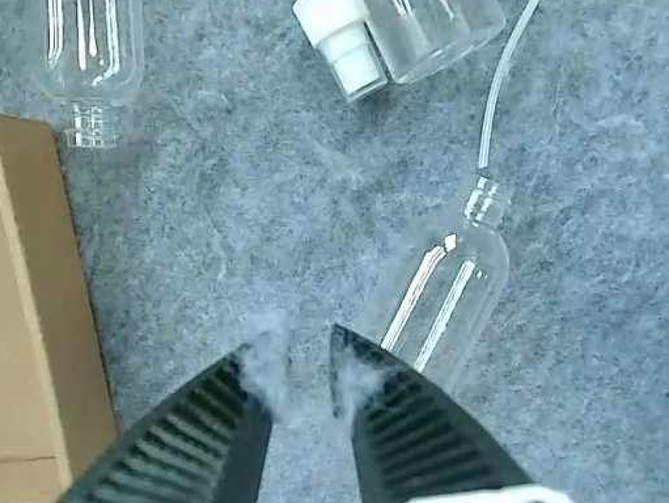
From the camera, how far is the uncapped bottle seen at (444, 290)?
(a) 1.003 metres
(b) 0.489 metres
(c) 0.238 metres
c
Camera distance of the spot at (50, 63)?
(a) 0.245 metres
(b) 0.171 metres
a
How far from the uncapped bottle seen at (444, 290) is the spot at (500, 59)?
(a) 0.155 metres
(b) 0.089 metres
b
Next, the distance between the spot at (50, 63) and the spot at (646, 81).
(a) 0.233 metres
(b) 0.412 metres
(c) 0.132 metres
a
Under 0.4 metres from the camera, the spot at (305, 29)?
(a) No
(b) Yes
b
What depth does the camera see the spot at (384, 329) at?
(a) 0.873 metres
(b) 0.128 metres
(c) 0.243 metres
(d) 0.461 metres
c
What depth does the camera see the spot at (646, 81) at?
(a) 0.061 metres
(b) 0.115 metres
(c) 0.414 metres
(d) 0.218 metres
d
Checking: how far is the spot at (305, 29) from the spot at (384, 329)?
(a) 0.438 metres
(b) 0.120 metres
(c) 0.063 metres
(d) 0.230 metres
b
